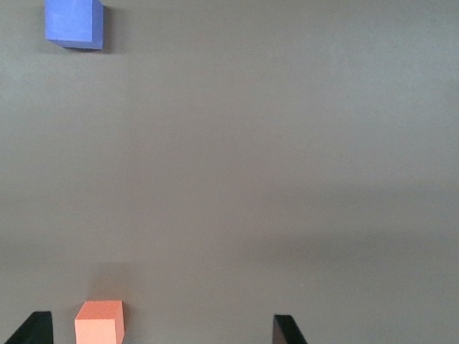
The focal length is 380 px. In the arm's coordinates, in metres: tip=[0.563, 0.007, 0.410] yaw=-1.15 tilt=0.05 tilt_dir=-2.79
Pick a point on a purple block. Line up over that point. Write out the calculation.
Purple block: at (74, 19)
Spot straight below the gripper: (181, 178)
Offset right in the image ≈ -0.132 m
Offset up in the image ≈ 0.216 m
Image right, in the arm's axes = (cos(yaw), sin(yaw)) = (cos(-1.15), sin(-1.15)) = (0.408, -0.913)
Image up, in the arm's axes = (-sin(yaw), cos(yaw)) = (0.913, 0.408)
Move = offset right · image right + offset up · image up = -0.132 · (0.408, -0.913) + 0.216 · (0.913, 0.408) = (0.143, 0.209) m
New position = tip + move = (0.563, 0.007) + (0.143, 0.209) = (0.706, 0.216) m
Distance to move = √(0.143² + 0.209²) = 0.253 m
Lined up before moving (within 0.02 m)? 0.253 ≥ 0.02, so no
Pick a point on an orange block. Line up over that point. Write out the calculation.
Orange block: at (98, 328)
Spot straight below the gripper: (181, 178)
Offset right in the image ≈ -0.125 m
Offset up in the image ≈ -0.216 m
Image right, in the arm's axes = (cos(yaw), sin(yaw)) = (cos(-1.15), sin(-1.15)) = (0.408, -0.913)
Image up, in the arm's axes = (-sin(yaw), cos(yaw)) = (0.913, 0.408)
Move = offset right · image right + offset up · image up = -0.125 · (0.408, -0.913) + (-0.216) · (0.913, 0.408) = (-0.248, 0.026) m
New position = tip + move = (0.563, 0.007) + (-0.248, 0.026) = (0.315, 0.033) m
Distance to move = √((-0.248)² + 0.026²) = 0.249 m
Lined up before moving (within 0.02 m)? 0.249 ≥ 0.02, so no
